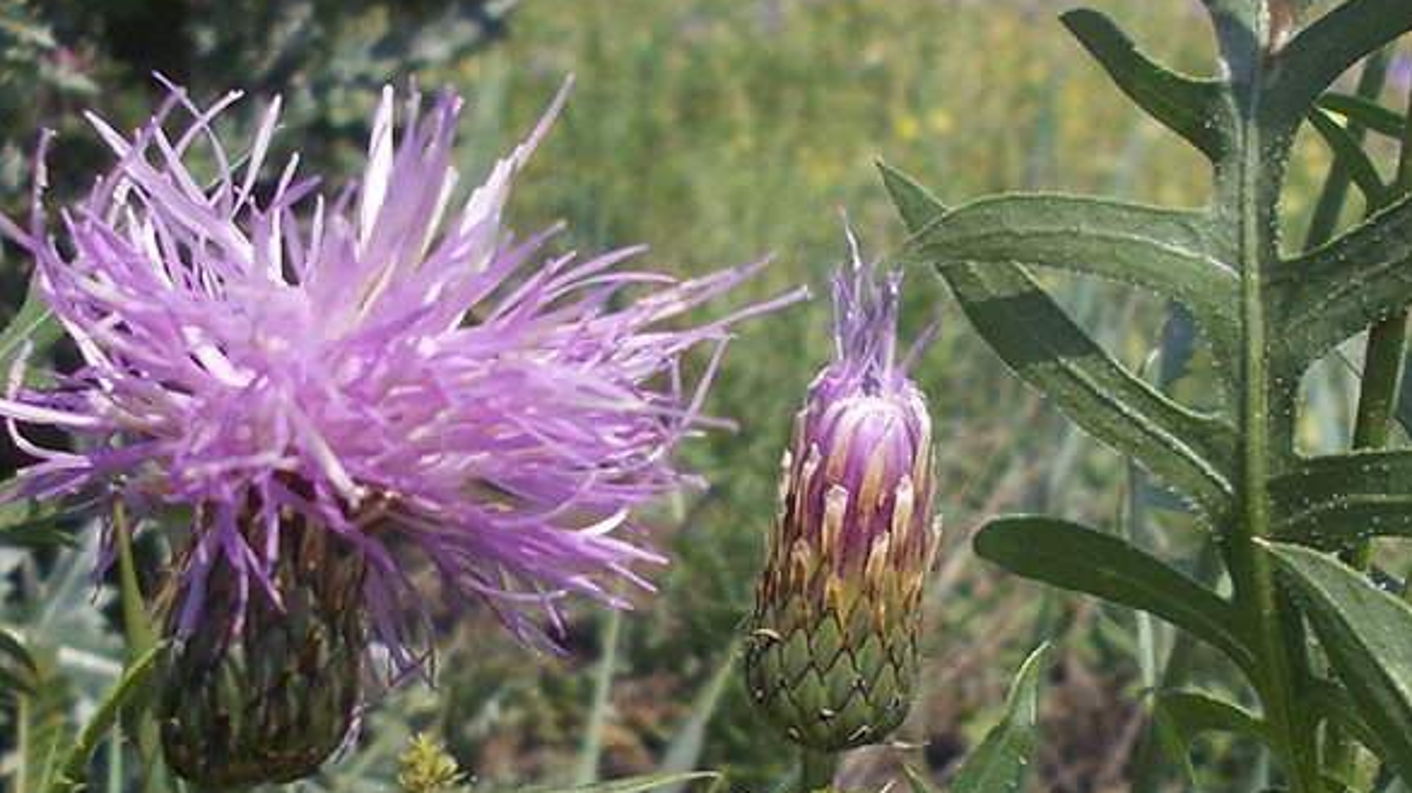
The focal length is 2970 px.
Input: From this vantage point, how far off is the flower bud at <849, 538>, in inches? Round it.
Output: Approx. 9 in
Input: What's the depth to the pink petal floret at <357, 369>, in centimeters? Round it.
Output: Approx. 20 cm
